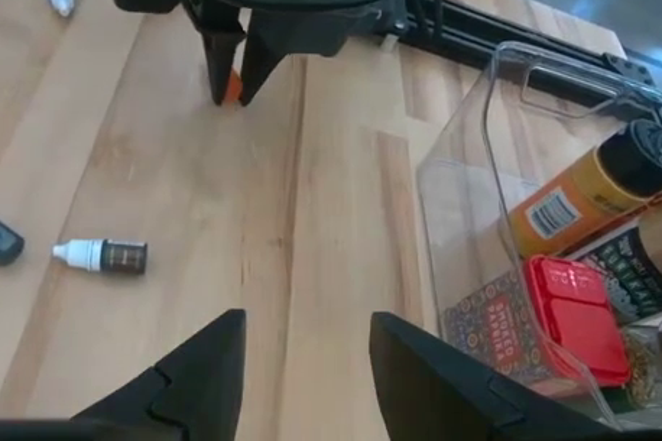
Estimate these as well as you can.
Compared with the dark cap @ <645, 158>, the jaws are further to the left in the image.
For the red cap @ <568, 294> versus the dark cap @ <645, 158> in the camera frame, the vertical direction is down.
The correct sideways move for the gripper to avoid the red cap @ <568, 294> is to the left.
